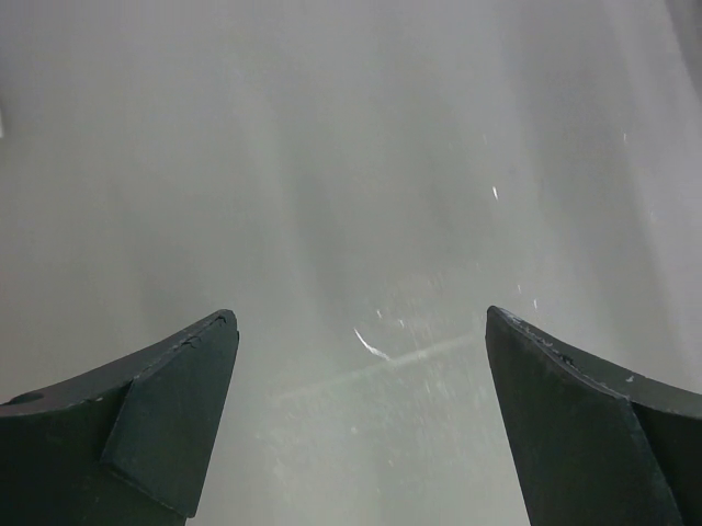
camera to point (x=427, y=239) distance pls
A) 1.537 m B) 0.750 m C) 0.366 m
C

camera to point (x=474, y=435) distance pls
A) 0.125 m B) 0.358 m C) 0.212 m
B

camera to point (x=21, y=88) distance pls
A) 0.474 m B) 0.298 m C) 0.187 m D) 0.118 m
B

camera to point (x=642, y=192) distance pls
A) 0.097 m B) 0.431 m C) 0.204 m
B

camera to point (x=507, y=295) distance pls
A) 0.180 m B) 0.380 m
B

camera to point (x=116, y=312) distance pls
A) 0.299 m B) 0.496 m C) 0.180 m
A

